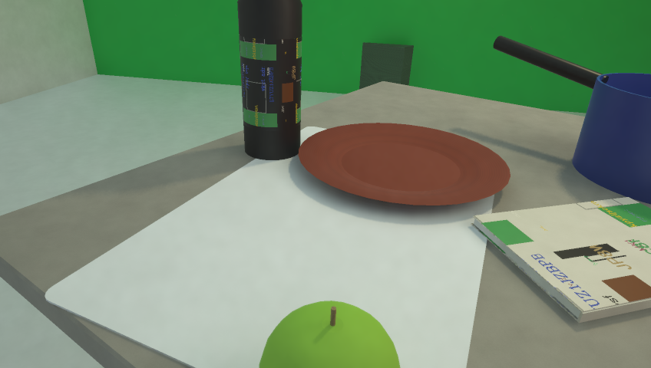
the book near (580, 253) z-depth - 35.9 cm
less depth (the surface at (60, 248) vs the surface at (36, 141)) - The surface at (60, 248)
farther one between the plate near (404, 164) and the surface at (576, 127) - The surface at (576, 127)
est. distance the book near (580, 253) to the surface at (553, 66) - 35.1 cm
